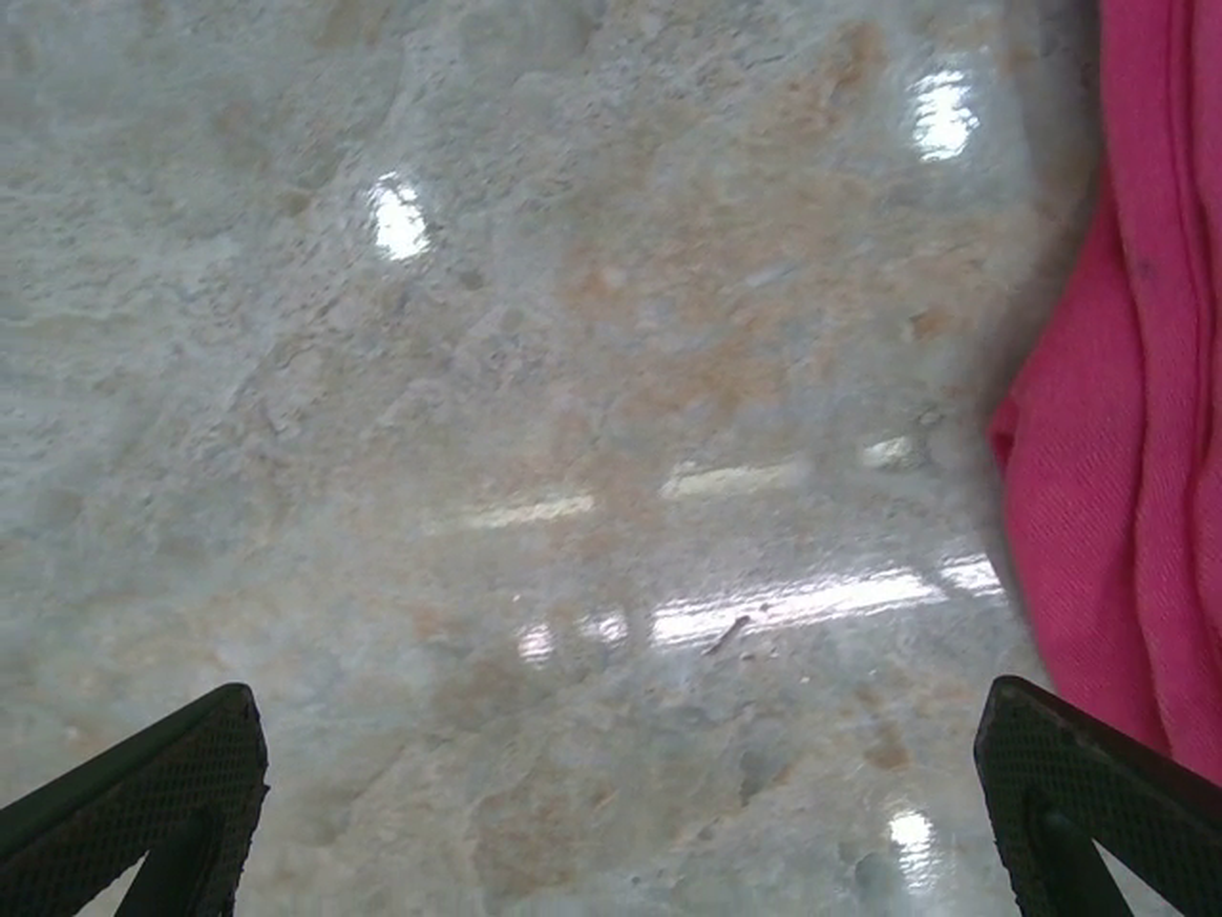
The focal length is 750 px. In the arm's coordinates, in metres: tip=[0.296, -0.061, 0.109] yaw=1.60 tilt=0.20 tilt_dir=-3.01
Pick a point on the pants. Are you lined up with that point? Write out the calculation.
Pants: at (1138, 383)
Where the gripper would land: (628, 486)
Offset right in the image ≈ 0.115 m
Offset up in the image ≈ 0.030 m
Image right, in the arm's axes = (cos(yaw), sin(yaw)) = (cos(1.60), sin(1.60)) = (-0.029, 1.000)
Image up, in the arm's axes = (-sin(yaw), cos(yaw)) = (-1.000, -0.029)
Move = offset right × image right + offset up × image up = 0.115 × (-0.029, 1.000) + 0.030 × (-1.000, -0.029) = (-0.033, 0.114) m
Goal = tip + move = (0.296, -0.061) + (-0.033, 0.114) = (0.263, 0.053) m
Length of the move = √((-0.033)² + 0.114²) = 0.119 m
Lined up (within 0.02 m)? 0.119 ≥ 0.02, so no
